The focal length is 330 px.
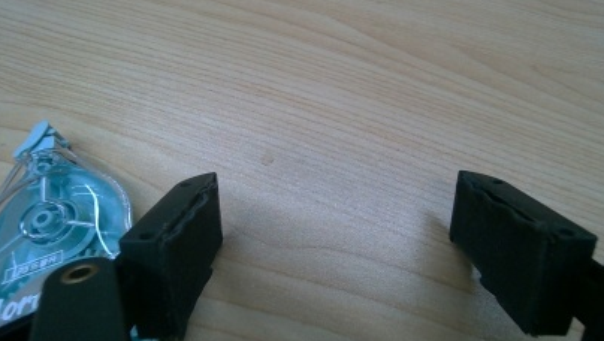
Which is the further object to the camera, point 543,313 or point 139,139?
point 139,139

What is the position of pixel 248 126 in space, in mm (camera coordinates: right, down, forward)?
(-21, -17, 127)

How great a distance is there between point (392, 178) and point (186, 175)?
0.074 meters

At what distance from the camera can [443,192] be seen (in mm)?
113

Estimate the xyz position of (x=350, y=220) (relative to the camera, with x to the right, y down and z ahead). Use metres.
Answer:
(0.016, 0.017, 0.108)

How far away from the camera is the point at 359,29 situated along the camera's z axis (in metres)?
0.154

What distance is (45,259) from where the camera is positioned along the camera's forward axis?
92 mm

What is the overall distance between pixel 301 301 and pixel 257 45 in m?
0.112

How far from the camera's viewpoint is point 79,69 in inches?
5.65

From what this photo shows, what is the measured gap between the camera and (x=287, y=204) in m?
0.111

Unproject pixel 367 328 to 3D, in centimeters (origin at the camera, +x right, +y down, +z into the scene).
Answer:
(1.9, 4.5, 9.3)

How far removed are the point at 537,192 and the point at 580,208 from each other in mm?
14

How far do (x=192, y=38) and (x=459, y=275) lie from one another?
5.81 inches

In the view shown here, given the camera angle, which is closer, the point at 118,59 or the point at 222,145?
the point at 222,145

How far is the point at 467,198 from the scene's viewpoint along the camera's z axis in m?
0.082

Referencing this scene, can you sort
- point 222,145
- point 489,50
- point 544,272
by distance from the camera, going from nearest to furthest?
point 544,272, point 222,145, point 489,50

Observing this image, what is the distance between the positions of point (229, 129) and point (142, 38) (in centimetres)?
7.1

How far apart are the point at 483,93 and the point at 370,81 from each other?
48mm

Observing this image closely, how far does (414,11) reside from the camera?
16.0 cm

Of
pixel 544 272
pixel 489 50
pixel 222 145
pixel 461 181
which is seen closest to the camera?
pixel 544 272

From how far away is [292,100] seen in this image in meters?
0.133

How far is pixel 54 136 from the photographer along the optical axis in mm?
111

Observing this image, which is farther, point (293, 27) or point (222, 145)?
point (293, 27)
